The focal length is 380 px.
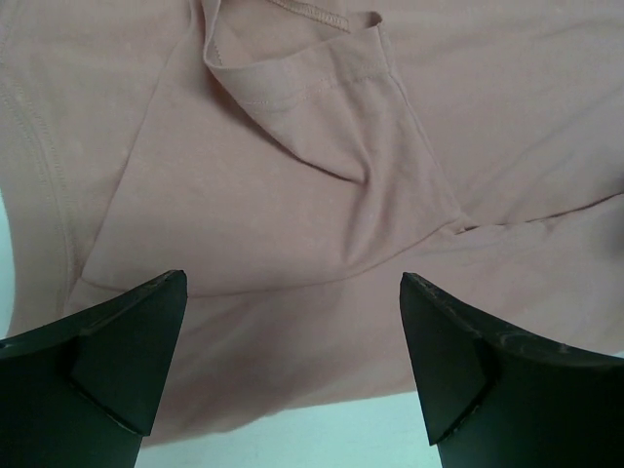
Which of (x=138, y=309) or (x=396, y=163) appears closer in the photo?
(x=138, y=309)

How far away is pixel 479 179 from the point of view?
26.8 centimetres

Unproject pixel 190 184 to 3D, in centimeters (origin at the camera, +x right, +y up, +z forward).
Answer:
(-6.2, 2.9, 20.8)

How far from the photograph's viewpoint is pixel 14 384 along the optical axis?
64 mm

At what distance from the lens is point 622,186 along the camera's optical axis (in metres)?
0.32

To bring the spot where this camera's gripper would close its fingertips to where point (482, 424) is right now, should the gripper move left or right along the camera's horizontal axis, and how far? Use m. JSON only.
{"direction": "right", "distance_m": 0.042}

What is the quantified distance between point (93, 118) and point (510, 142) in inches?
10.59

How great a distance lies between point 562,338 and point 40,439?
0.36 meters

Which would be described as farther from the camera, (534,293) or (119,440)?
(534,293)

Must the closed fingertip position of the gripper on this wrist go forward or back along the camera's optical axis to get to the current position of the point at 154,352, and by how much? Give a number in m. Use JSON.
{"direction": "back", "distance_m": 0.029}

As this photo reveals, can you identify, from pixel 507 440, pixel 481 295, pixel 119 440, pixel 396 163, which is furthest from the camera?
pixel 481 295

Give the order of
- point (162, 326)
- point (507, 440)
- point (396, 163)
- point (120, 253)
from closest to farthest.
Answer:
point (507, 440) → point (162, 326) → point (120, 253) → point (396, 163)

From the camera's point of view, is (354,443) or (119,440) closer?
(119,440)

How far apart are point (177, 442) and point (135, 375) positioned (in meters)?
0.14

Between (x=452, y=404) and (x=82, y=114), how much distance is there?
203 millimetres

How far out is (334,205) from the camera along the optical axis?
236 mm

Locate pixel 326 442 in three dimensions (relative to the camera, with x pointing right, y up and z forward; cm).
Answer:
(1.4, -13.4, 24.9)

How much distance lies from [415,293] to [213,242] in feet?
0.41

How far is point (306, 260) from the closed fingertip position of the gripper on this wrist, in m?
0.08

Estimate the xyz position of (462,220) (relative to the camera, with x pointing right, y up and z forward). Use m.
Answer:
(0.110, 0.012, 0.266)

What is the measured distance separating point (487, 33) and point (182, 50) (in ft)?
0.67

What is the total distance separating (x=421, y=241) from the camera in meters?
0.26

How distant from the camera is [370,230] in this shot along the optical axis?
9.55 inches

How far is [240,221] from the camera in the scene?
0.22 metres

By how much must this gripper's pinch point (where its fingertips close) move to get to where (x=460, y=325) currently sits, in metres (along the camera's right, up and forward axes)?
(0.042, -0.004, -0.059)

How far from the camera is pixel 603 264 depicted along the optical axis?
12.58 inches

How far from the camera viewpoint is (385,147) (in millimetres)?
242
